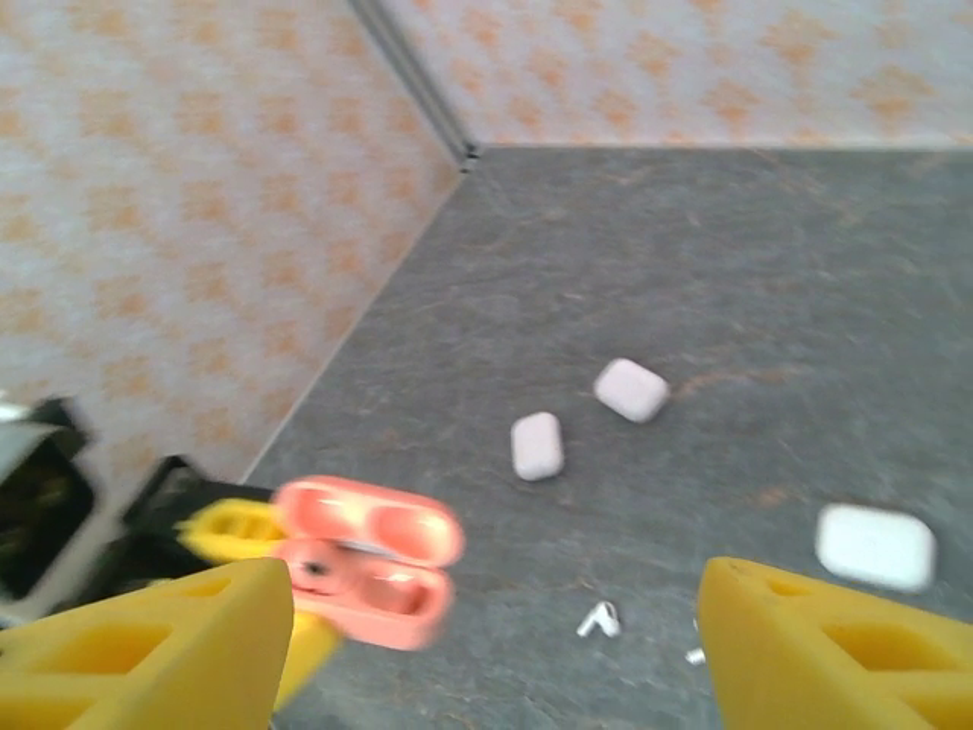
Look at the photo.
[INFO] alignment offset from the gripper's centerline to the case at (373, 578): 3.9 cm left, 7.6 cm down.
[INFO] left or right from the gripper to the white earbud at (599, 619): Right.
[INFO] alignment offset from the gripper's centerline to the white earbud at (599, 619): 7.5 cm right, 27.6 cm down.
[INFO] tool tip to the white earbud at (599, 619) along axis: 22.8 cm.
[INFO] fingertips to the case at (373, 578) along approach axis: 7.4 cm.
